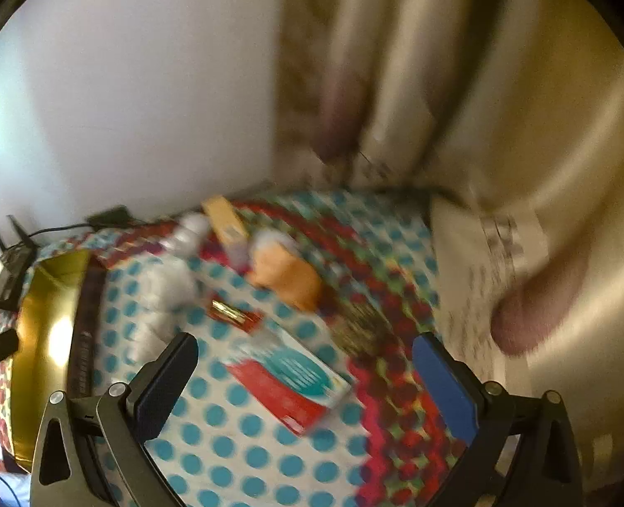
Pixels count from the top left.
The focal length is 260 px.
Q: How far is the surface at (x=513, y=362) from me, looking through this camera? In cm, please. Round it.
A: 16 centimetres
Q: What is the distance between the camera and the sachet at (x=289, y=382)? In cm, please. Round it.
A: 21 centimetres
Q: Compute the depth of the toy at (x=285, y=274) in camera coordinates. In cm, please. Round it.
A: 24 centimetres
